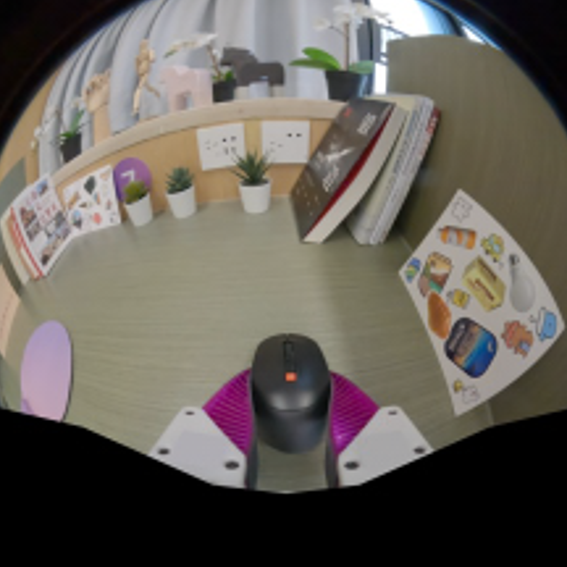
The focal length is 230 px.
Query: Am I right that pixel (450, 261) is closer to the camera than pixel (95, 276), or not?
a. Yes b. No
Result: a
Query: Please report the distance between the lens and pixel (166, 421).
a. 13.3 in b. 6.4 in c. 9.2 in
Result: b
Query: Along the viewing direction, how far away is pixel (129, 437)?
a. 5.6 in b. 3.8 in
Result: a
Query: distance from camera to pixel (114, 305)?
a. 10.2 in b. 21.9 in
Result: a
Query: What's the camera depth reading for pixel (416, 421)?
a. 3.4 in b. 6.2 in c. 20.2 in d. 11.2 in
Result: b
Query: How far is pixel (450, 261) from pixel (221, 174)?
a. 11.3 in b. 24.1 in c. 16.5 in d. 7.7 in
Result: c
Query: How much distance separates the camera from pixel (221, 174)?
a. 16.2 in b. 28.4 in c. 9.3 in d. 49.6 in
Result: a
